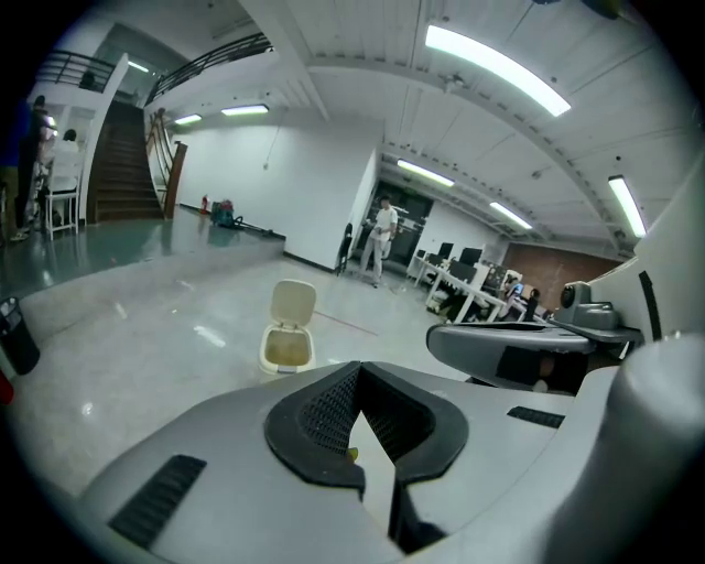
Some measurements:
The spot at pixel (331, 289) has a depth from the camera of 2.28 meters.
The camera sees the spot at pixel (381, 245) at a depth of 2.95 meters.
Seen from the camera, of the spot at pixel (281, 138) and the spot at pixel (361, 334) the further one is the spot at pixel (281, 138).
